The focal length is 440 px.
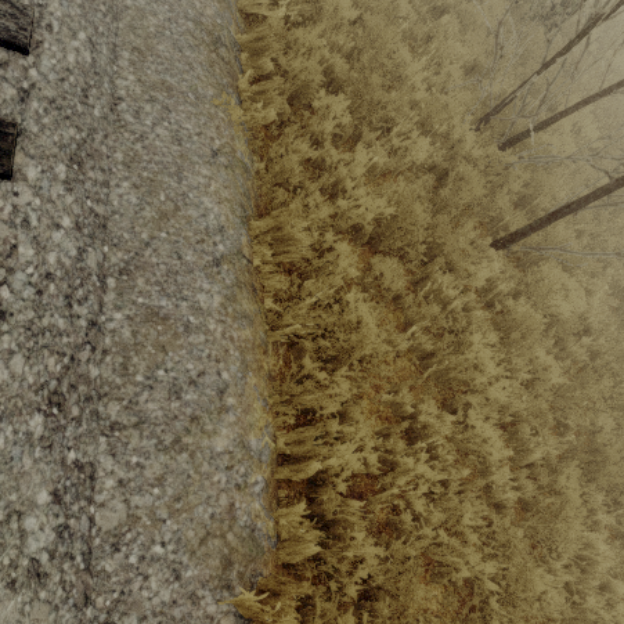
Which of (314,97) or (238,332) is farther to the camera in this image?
(314,97)

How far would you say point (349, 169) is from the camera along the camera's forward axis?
16.8 feet

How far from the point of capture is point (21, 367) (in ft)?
6.99

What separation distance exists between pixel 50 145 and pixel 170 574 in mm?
2675

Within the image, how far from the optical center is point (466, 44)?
7440 millimetres

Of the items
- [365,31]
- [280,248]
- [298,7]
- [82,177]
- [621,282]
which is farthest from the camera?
[621,282]

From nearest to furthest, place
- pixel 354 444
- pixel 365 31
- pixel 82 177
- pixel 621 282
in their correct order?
pixel 82 177 < pixel 354 444 < pixel 365 31 < pixel 621 282

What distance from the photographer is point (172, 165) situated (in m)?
3.31

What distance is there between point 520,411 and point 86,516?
4276mm

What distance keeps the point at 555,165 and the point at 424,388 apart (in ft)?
16.3

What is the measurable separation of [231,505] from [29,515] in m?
1.13

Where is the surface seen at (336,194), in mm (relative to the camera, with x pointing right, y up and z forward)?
(243, 1268, 4953)

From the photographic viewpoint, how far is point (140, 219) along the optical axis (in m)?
2.99

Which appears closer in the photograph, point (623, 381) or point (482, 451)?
point (482, 451)

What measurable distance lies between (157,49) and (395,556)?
4431mm

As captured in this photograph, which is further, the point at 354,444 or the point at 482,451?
the point at 482,451

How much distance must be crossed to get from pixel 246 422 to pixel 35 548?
140 cm

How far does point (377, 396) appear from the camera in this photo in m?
4.24

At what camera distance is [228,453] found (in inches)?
109

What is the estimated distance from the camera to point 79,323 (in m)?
2.44

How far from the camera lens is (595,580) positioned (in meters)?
4.48

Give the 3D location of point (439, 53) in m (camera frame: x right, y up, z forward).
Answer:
(1.74, 3.62, 6.67)

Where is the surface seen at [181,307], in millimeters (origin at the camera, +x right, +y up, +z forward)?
(-890, 25, 2922)
